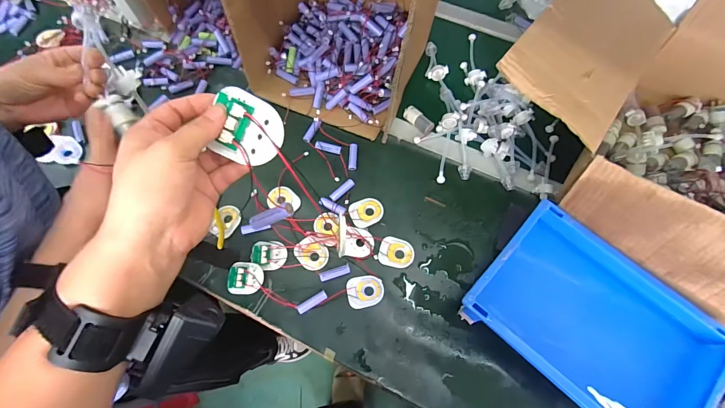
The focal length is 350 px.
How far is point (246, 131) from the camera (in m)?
0.26
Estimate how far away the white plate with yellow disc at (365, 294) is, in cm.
56.7
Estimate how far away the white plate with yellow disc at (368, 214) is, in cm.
62.4
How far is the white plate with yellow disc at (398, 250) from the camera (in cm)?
59.6
